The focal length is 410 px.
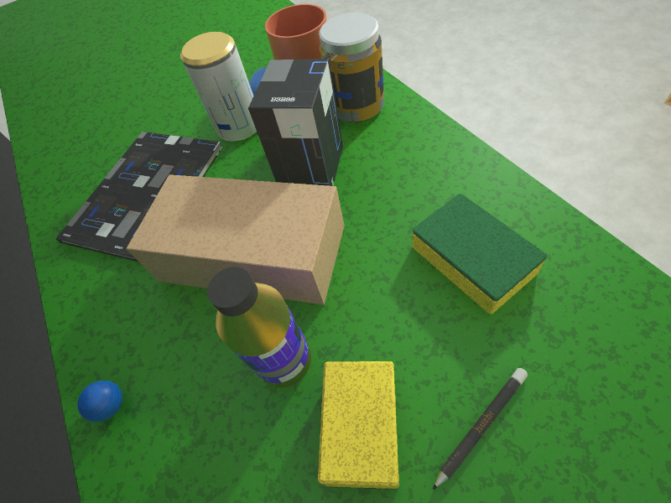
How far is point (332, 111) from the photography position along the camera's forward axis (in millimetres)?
461

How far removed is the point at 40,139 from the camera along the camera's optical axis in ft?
2.08

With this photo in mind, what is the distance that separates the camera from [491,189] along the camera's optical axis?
17.97 inches

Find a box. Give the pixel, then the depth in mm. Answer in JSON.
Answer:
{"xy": [242, 234], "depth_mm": 385}

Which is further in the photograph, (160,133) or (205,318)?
(160,133)

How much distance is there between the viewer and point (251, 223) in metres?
0.39

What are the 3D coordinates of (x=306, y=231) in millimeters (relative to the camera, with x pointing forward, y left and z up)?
(375, 27, 18)

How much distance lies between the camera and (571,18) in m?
1.82

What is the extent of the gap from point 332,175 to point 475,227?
0.18m

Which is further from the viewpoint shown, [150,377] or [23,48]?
[23,48]

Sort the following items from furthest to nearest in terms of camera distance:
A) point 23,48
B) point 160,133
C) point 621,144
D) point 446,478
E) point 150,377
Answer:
point 621,144, point 23,48, point 160,133, point 150,377, point 446,478

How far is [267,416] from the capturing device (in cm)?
35.4

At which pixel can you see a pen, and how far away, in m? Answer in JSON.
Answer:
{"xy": [480, 427], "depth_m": 0.318}

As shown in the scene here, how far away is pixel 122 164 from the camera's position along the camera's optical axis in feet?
1.82

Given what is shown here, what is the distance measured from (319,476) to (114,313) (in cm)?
28.5

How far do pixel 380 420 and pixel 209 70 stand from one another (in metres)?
0.42

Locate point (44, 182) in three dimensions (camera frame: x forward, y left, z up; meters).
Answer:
(0.575, 0.412, 0.098)

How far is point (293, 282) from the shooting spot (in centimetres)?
37.6

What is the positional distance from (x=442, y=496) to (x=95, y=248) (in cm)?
44.5

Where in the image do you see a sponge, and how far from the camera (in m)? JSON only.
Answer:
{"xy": [477, 252], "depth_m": 0.377}
